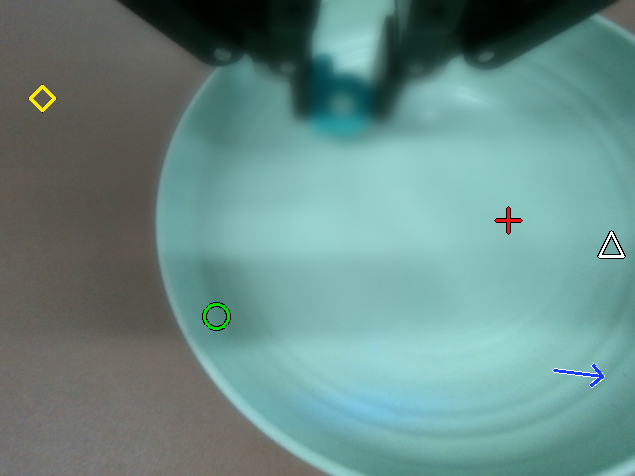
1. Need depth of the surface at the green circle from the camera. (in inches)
5.3 inches
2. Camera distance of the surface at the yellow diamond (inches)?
7.8 inches
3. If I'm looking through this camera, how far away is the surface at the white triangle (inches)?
5.6 inches
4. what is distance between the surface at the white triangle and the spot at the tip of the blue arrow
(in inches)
1.9 inches
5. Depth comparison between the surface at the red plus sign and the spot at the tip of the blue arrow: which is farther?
the surface at the red plus sign
